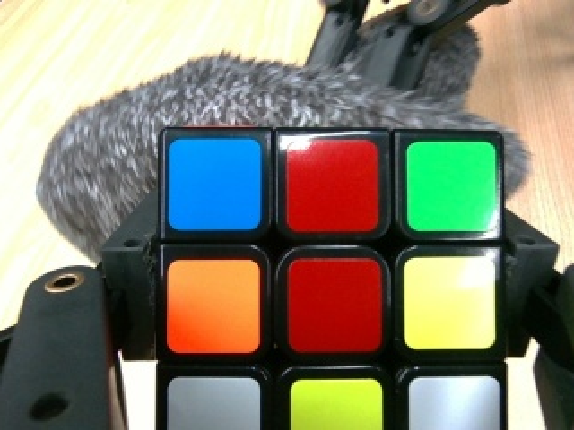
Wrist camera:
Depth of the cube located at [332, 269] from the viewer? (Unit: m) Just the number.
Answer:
0.071
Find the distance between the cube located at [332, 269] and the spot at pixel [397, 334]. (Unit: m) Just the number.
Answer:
0.017
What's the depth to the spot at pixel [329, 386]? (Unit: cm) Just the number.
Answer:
6.9
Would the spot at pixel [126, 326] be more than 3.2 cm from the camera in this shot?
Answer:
yes
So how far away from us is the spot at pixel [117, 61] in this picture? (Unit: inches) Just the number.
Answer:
13.9
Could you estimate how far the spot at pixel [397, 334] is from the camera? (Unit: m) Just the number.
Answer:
0.070
